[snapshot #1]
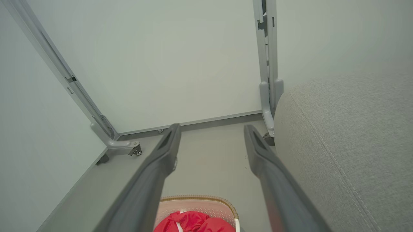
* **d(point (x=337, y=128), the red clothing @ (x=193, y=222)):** 42.2cm.
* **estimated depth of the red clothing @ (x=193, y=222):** 44.1cm.
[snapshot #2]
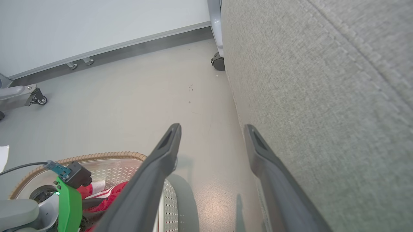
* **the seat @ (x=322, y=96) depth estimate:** 9.1cm.
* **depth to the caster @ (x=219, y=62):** 53.1cm.
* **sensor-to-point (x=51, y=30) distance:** 53.8cm.
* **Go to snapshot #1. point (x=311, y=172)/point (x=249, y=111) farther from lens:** Point (x=249, y=111).
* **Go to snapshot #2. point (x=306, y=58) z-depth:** 10.4cm.
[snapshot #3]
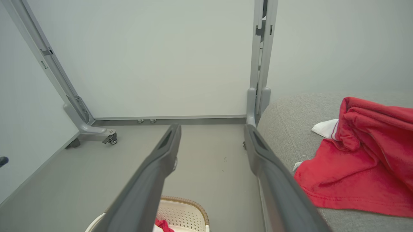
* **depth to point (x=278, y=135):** 38.5cm.
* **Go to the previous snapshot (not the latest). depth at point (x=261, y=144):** 9.1cm.
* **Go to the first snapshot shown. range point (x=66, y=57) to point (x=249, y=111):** 100.3cm.
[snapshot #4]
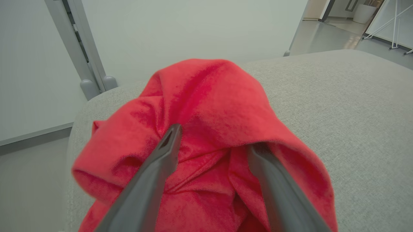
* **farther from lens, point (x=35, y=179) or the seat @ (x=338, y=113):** Point (x=35, y=179).
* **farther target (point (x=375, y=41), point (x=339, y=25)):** Point (x=339, y=25).
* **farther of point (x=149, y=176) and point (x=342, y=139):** Point (x=342, y=139).
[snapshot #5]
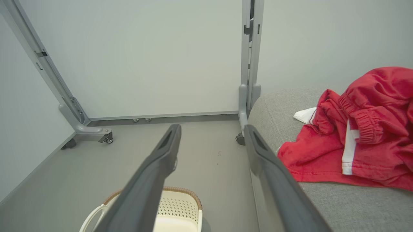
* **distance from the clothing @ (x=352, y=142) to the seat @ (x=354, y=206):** 8.9cm.
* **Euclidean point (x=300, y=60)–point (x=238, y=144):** 48.1cm.
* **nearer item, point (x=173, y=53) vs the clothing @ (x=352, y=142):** The clothing @ (x=352, y=142).
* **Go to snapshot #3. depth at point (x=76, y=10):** 63.6cm.
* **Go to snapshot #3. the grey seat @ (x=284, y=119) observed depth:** 40.1cm.
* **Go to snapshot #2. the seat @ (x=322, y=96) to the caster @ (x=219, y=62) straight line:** 47.0cm.
